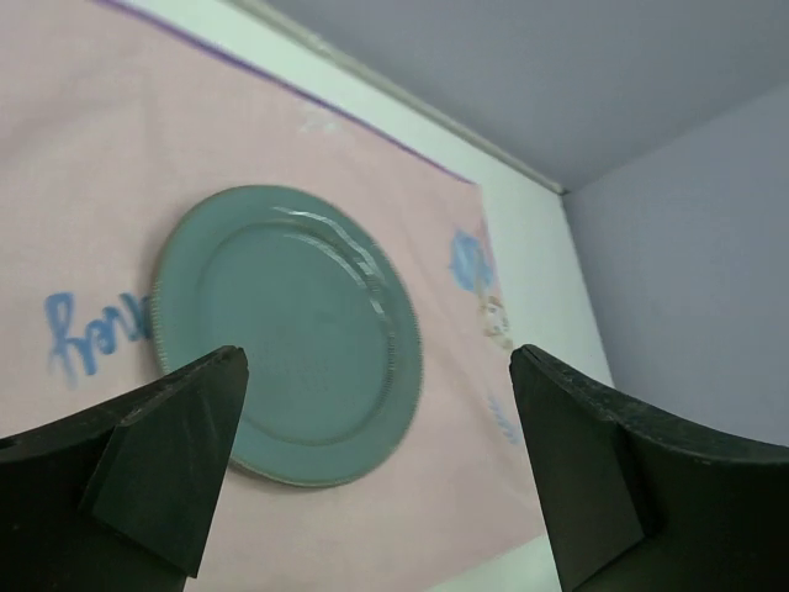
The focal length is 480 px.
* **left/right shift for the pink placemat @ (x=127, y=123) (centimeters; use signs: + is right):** -17.1
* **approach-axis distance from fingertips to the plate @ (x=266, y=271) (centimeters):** 15.3
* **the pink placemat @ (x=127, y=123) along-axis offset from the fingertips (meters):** 0.208
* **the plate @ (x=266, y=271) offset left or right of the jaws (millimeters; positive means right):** -87
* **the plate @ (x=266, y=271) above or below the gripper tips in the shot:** above
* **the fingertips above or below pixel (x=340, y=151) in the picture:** below
